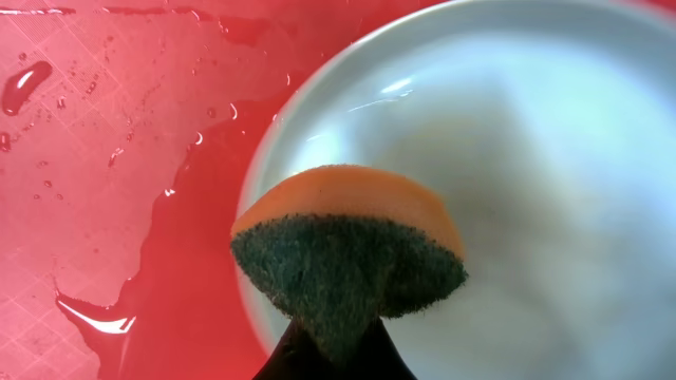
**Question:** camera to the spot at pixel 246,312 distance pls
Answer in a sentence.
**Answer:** By my estimate, the spot at pixel 246,312 is 0.160 metres from the camera.

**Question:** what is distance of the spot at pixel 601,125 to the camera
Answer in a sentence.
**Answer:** Along the camera's viewing axis, the spot at pixel 601,125 is 0.128 metres out.

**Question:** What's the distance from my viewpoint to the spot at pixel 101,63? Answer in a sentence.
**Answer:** Looking through the camera, the spot at pixel 101,63 is about 0.126 metres away.

